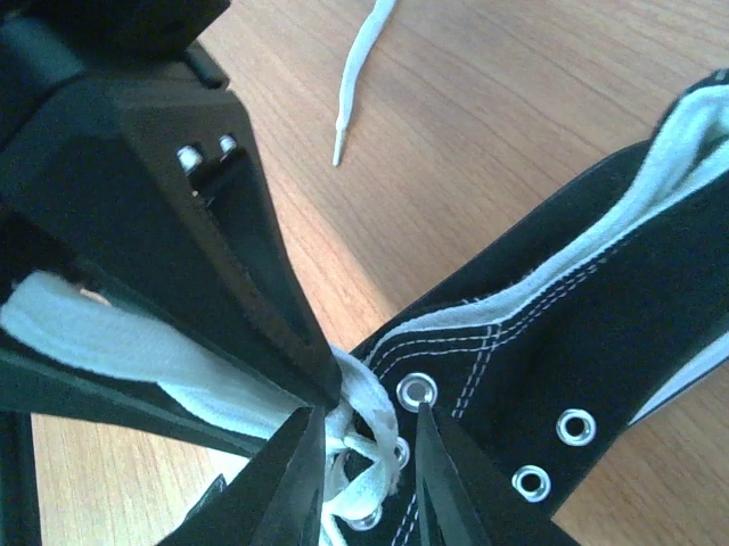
Q: How far off is the point at [460, 470] from whoever took this picture? Report lengths in meters. Leave out the unit.
A: 0.063
Q: Can you tell how far the point at [632, 101] is from the camera? Report lengths in meters. Leave out the unit.
A: 0.166
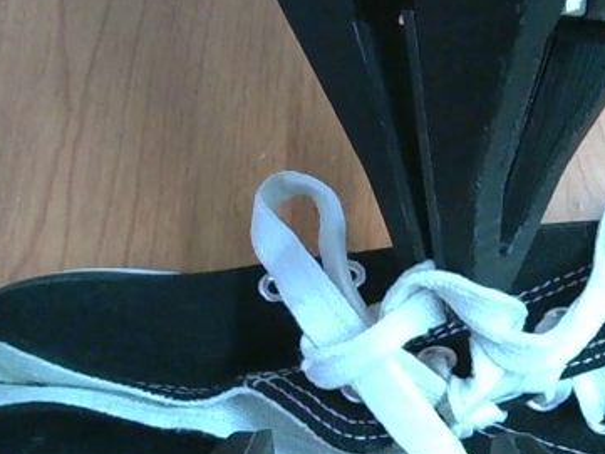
Q: How far off is the point at [240, 188] from whoever took this picture? Report lengths in meters. Leave out the unit.
A: 0.210
Q: Can you tell how far the point at [548, 257] is from the camera? Report lengths in meters. Leave out the unit.
A: 0.161
